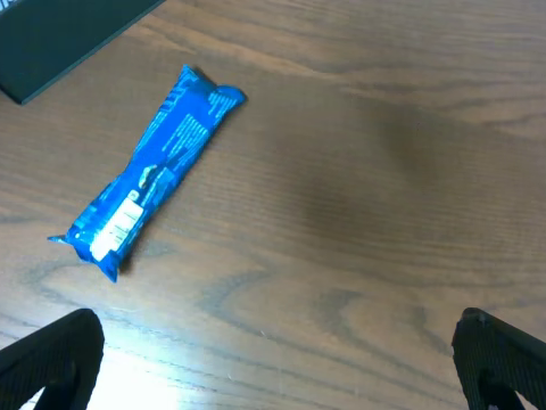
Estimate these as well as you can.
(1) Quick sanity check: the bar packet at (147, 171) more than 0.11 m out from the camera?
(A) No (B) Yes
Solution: B
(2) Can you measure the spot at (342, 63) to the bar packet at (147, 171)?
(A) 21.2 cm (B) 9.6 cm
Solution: A
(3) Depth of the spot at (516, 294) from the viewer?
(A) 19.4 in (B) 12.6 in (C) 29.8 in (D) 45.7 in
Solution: B
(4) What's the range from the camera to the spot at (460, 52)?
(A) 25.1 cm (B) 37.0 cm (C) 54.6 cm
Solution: B
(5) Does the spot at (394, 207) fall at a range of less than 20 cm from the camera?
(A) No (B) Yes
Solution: A
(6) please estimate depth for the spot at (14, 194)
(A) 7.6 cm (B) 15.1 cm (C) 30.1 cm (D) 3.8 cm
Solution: C
